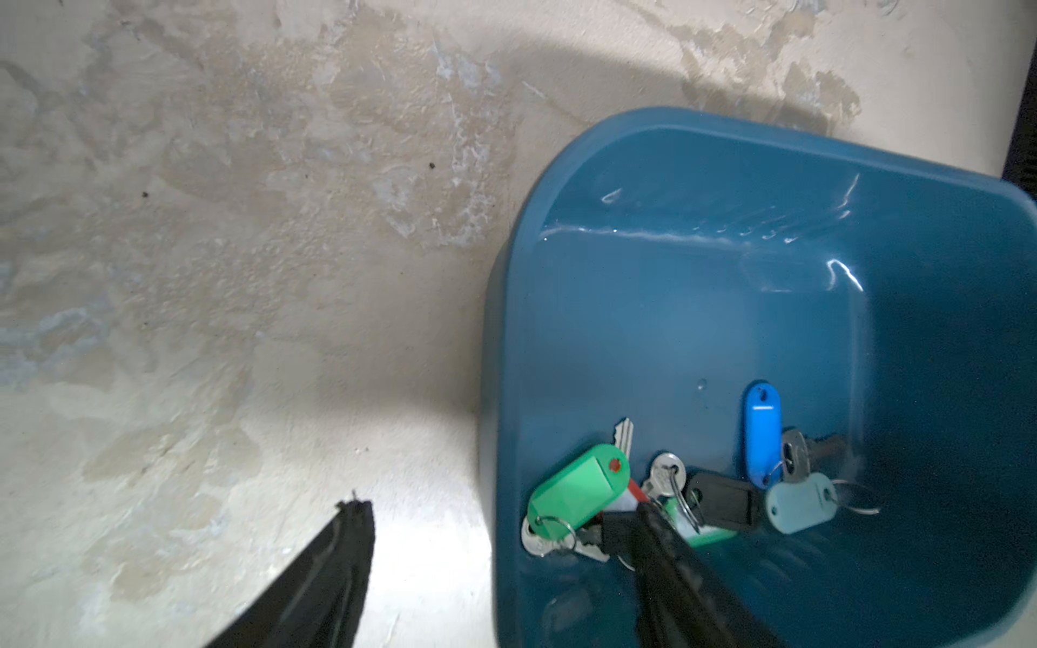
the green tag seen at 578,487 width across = 1 inch.
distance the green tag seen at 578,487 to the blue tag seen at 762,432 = 4 inches.
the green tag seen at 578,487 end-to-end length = 2 inches.
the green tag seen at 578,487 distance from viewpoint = 6 inches.
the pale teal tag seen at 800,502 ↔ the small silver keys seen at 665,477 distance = 3 inches.
